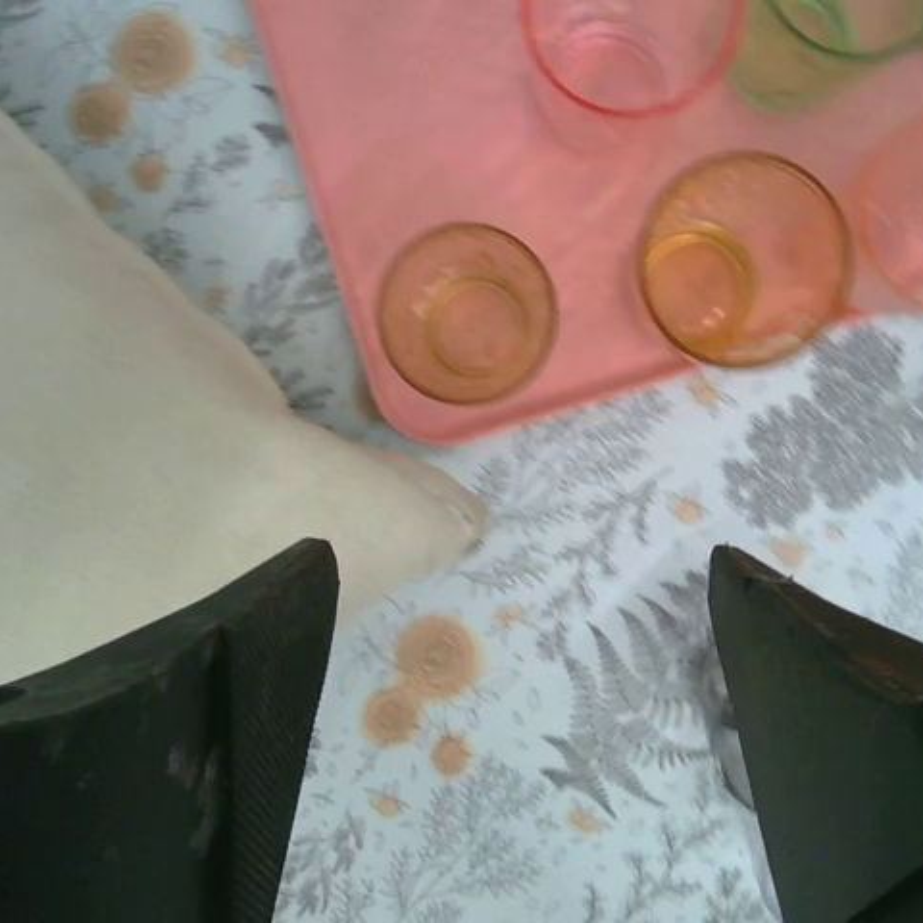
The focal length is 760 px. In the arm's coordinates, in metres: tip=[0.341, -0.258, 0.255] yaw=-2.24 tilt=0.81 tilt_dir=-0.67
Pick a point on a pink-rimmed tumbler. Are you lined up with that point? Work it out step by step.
Pink-rimmed tumbler: at (618, 62)
Where the gripper would land if lowered straight down: (526, 471)
Offset right in the image ~ 0.047 m
Offset up in the image ~ 0.203 m
Image right, in the arm's axes = (cos(yaw), sin(yaw)) = (cos(-2.24), sin(-2.24)) = (-0.620, -0.784)
Image up, in the arm's axes = (-sin(yaw), cos(yaw)) = (0.784, -0.620)
Move = offset right * image right + offset up * image up = 0.047 * (-0.620, -0.784) + 0.203 * (0.784, -0.620) = (0.130, -0.163) m
New position = tip + move = (0.341, -0.258) + (0.130, -0.163) = (0.471, -0.421) m
Length of the move = sqrt(0.130**2 + (-0.163)**2) = 0.208 m
Lined up (within 0.02 m)? 0.208 >= 0.02, so no
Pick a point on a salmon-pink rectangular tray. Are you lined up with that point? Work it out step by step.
Salmon-pink rectangular tray: at (420, 129)
Where the gripper would land if lowered straight down: (526, 471)
Offset right in the image ~ -0.052 m
Offset up in the image ~ 0.172 m
Image right, in the arm's axes = (cos(yaw), sin(yaw)) = (cos(-2.24), sin(-2.24)) = (-0.620, -0.784)
Image up, in the arm's axes = (-sin(yaw), cos(yaw)) = (0.784, -0.620)
Move = offset right * image right + offset up * image up = -0.052 * (-0.620, -0.784) + 0.172 * (0.784, -0.620) = (0.167, -0.066) m
New position = tip + move = (0.341, -0.258) + (0.167, -0.066) = (0.508, -0.324) m
Length of the move = sqrt(0.167**2 + (-0.066)**2) = 0.180 m
Lined up (within 0.02 m)? 0.180 >= 0.02, so no
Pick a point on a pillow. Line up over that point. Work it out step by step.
Pillow: at (108, 460)
Where the gripper would land if lowered straight down: (526, 471)
Offset right in the image ~ -0.144 m
Offset up in the image ~ 0.014 m
Image right, in the arm's axes = (cos(yaw), sin(yaw)) = (cos(-2.24), sin(-2.24)) = (-0.620, -0.784)
Image up, in the arm's axes = (-sin(yaw), cos(yaw)) = (0.784, -0.620)
Move = offset right * image right + offset up * image up = -0.144 * (-0.620, -0.784) + 0.014 * (0.784, -0.620) = (0.100, 0.104) m
New position = tip + move = (0.341, -0.258) + (0.100, 0.104) = (0.441, -0.154) m
Length of the move = sqrt(0.100**2 + 0.104**2) = 0.144 m
Already lined up (within 0.02 m)? 0.144 >= 0.02, so no
